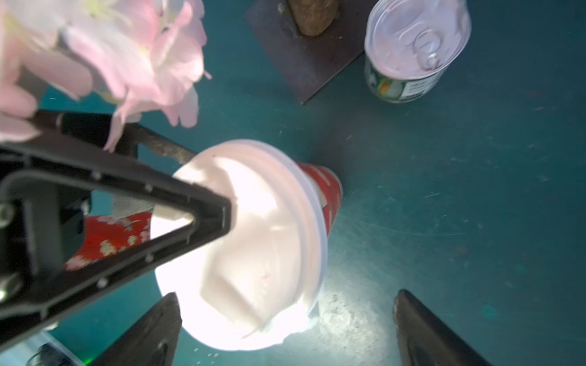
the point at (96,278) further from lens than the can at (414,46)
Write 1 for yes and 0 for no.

0

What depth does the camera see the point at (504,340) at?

about 22.1 centimeters

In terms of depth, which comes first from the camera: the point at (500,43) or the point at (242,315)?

the point at (242,315)

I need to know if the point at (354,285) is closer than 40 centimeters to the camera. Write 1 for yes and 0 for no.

1

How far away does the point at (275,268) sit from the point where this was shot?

about 10.0 centimeters

